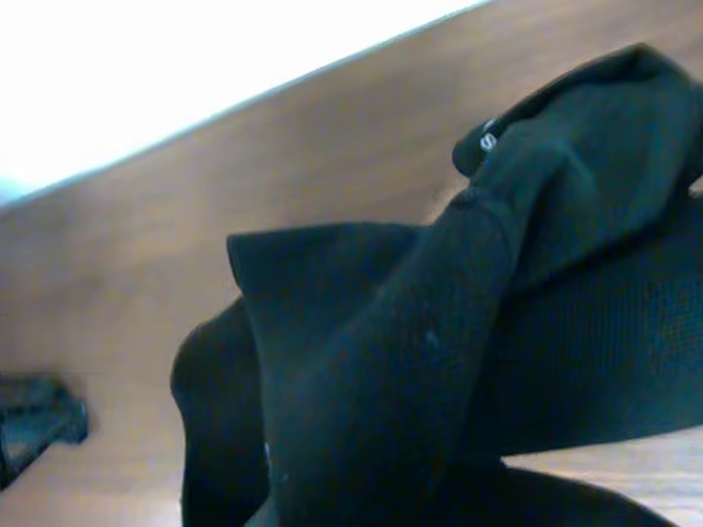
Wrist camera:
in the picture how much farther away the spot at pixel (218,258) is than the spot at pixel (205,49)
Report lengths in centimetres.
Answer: by 8.6 centimeters
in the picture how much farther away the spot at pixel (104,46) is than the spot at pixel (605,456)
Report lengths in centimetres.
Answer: by 8.2 centimeters
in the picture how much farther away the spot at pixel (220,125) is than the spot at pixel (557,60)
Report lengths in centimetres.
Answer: by 16.6 centimeters
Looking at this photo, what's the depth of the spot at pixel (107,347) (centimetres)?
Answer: 60.2 centimeters.
